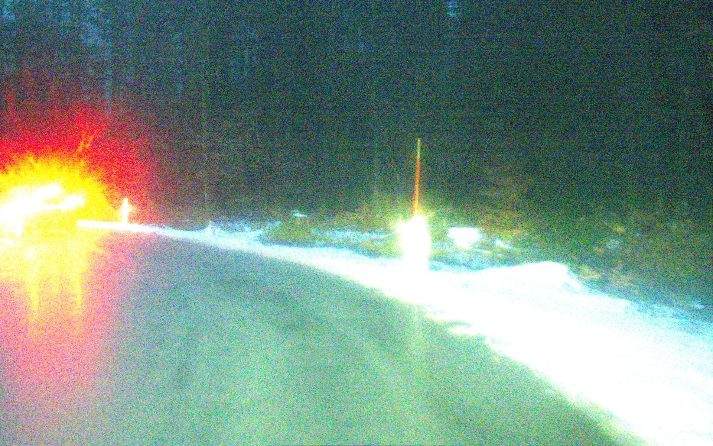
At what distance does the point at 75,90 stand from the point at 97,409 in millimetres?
70918

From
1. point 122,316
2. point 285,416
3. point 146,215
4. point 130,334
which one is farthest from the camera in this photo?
point 146,215

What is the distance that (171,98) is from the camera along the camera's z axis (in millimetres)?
57635

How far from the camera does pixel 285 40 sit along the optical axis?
54549 mm

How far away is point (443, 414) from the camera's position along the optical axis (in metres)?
8.56

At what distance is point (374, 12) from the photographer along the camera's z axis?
1825 inches

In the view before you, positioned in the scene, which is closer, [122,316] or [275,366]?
[275,366]

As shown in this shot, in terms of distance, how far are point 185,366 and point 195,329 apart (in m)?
2.66

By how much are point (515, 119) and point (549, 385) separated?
15.4 meters

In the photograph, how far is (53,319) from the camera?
1479cm

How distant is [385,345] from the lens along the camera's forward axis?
1218 centimetres

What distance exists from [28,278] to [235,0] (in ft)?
112

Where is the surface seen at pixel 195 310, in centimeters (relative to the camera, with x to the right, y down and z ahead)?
(-192, 110, 1539)

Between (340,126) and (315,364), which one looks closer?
(315,364)

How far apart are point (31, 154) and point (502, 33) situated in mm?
45223

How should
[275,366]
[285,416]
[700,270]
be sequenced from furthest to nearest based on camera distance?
[700,270] → [275,366] → [285,416]

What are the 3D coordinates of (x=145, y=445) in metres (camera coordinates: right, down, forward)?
(-1.26, 1.36, 7.66)

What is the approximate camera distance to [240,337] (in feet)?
42.3

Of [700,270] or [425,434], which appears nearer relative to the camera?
[425,434]

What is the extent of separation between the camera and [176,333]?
13048mm

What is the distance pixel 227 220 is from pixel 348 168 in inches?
673

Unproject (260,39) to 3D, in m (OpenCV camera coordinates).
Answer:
(-3.98, -7.55, 54.15)

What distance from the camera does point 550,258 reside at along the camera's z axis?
24.0 meters
